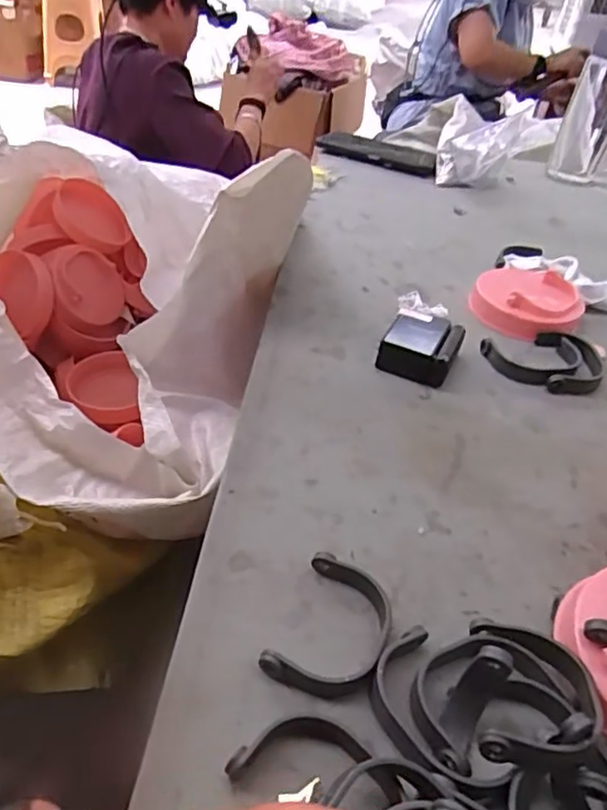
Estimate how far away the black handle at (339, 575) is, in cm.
32.0
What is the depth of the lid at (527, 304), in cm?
56.6
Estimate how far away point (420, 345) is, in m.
0.494
